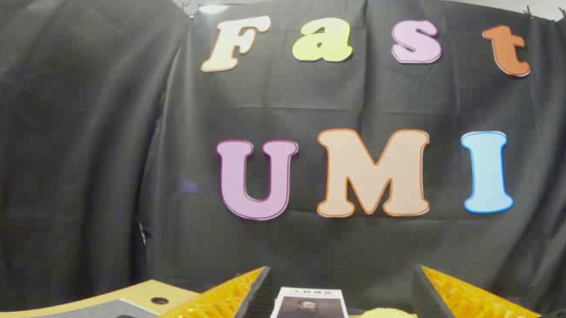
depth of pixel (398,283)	31.6 in
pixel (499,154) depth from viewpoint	30.2 in
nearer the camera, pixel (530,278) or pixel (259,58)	pixel (530,278)
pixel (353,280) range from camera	34.0 in
